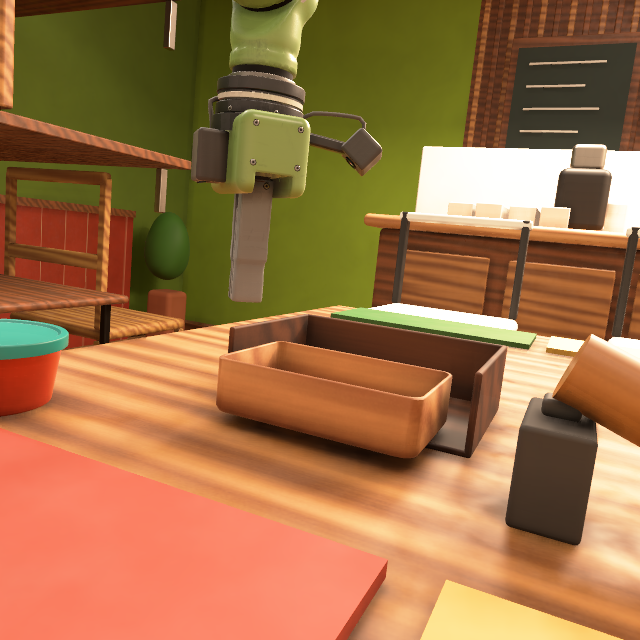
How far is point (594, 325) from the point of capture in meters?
1.994

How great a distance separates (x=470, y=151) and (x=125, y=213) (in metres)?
2.543

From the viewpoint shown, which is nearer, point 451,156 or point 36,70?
point 451,156

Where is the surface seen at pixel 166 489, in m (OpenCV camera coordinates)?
(-0.074, 0.082, 0.270)

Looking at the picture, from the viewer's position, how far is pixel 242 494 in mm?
295

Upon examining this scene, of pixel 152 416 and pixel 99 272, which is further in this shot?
pixel 99 272

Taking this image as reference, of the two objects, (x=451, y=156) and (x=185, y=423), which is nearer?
(x=185, y=423)

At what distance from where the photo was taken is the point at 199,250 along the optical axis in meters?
4.953

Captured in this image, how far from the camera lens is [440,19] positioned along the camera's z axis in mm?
3917

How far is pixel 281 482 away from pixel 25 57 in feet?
12.896

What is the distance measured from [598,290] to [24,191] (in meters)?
3.310

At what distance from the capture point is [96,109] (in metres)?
3.926

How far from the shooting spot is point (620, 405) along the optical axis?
0.274 m

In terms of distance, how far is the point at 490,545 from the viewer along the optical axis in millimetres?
268

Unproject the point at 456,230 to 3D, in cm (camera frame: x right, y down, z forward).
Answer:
(51.6, -33.8, 211.7)

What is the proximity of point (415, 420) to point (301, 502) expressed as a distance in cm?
8.8

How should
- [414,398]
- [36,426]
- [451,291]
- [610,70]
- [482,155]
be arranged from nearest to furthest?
[414,398] < [36,426] < [451,291] < [482,155] < [610,70]

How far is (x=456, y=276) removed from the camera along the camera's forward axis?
7.164ft

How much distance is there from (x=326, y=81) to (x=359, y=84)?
278 mm

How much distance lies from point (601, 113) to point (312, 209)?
209.5 centimetres

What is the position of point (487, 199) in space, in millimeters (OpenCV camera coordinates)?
(826, -595, 2764)

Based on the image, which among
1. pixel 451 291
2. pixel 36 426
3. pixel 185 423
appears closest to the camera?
pixel 36 426

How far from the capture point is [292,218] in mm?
4539
